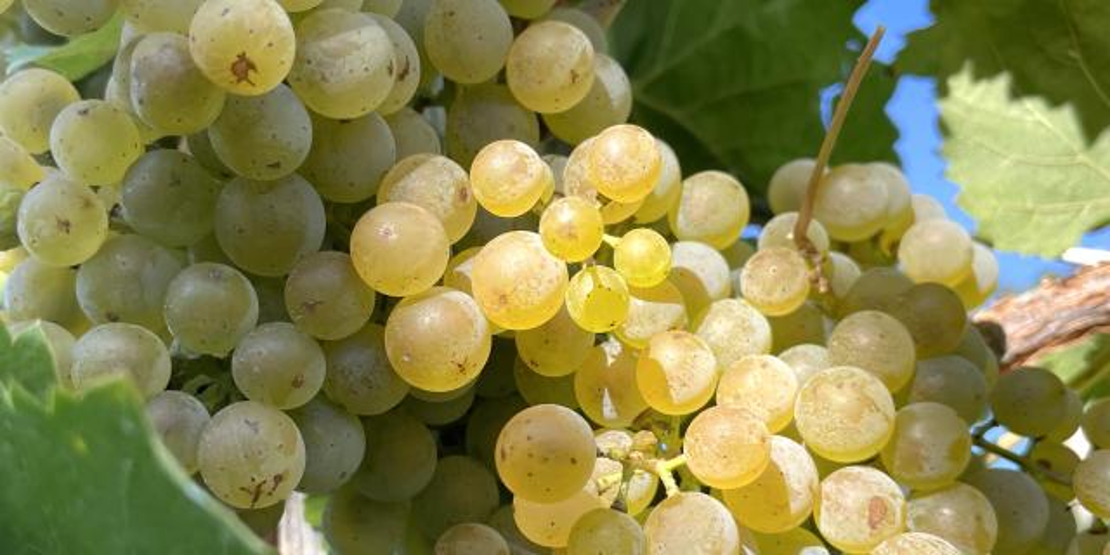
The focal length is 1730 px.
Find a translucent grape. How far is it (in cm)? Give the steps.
Location: (252, 455)
Endpoints: (212, 417), (292, 491)
Apparent size = sqrt((292 - 212)^2 + (491 - 417)^2) = 109 px
Actual size: about 1.4 cm
Distance from the camera = focal length * actual size / apparent size = 1730 * 1.4 / 109 = 22.2 cm
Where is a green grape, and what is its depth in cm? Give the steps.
Location: (269, 224)
Endpoints: (215, 228), (323, 219)
Apparent size = sqrt((323 - 215)^2 + (228 - 219)^2) = 108 px
Actual size: about 1.5 cm
Distance from the camera = focal length * actual size / apparent size = 1730 * 1.5 / 108 = 24.0 cm
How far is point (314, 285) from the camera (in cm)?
23.0
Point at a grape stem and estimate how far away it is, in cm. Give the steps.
Location: (822, 158)
Endpoints: (819, 290), (874, 30)
Apparent size = sqrt((874 - 819)^2 + (290 - 30)^2) = 266 px
Actual size: about 4.2 cm
Distance from the camera = focal length * actual size / apparent size = 1730 * 4.2 / 266 = 27.3 cm
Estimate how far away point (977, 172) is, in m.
0.345
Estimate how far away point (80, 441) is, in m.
0.188
